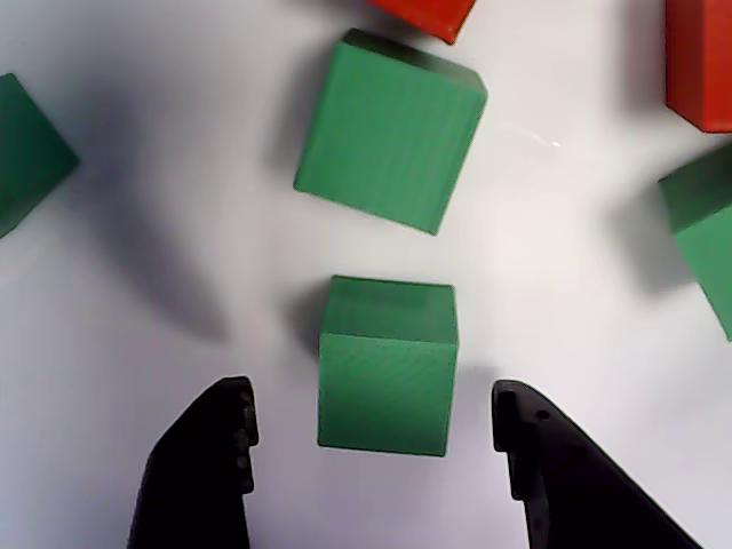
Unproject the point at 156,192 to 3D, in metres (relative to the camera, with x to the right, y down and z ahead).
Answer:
(-0.045, -0.014, 0.102)

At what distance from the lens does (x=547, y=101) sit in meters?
0.097

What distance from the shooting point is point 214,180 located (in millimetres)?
101

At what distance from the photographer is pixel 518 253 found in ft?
0.353

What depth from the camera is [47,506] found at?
0.452 ft

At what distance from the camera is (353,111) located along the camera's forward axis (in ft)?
0.260

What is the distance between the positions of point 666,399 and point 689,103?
63 mm

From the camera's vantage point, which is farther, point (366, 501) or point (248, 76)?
point (366, 501)

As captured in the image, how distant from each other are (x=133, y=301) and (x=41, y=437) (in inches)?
2.20

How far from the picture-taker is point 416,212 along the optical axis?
0.084m

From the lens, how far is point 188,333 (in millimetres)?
113

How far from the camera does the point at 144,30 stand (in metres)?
0.089

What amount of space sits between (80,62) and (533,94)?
79 mm

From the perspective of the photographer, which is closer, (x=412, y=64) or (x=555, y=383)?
(x=412, y=64)

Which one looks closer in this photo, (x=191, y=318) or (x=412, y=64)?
(x=412, y=64)

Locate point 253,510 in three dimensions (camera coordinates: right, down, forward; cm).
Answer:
(-3.7, 5.7, 13.4)

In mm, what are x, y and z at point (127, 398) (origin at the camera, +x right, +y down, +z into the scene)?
(-61, 27, 120)

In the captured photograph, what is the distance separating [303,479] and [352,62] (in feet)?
0.297

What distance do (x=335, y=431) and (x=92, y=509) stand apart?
0.090 m

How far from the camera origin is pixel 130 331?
0.113m

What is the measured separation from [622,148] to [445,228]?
3.4 centimetres
